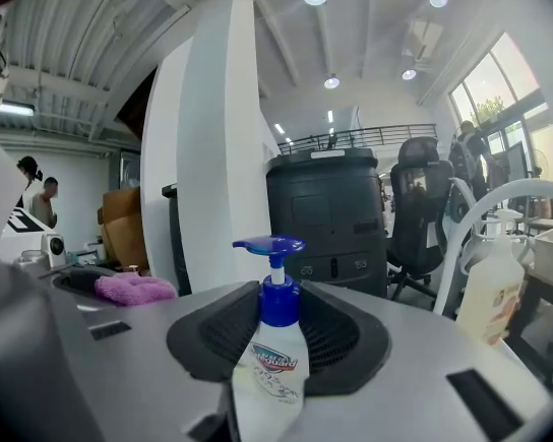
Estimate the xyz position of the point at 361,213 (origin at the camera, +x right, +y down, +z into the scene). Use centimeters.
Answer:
(34.8, -2.5, 58.3)

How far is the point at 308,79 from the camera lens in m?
4.02

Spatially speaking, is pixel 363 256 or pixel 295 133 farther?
pixel 295 133

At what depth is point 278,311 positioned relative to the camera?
0.334 ft

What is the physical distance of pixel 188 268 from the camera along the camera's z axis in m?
0.45

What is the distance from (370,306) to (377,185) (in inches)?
27.38

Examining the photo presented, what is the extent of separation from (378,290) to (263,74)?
6.35m

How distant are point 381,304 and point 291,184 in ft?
1.88

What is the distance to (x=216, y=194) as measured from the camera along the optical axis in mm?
372

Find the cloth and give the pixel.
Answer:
[133, 288]

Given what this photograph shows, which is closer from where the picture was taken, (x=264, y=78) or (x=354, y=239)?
(x=354, y=239)

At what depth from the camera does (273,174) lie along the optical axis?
0.62 metres

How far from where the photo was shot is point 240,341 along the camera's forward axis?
0.289ft

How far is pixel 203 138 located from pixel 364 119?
248.29 inches

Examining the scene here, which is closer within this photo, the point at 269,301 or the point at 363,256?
the point at 269,301

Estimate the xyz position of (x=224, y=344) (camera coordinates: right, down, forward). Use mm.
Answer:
(-30, 71, 74)

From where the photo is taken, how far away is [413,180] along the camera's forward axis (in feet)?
2.22

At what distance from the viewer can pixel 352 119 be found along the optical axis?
4817 mm
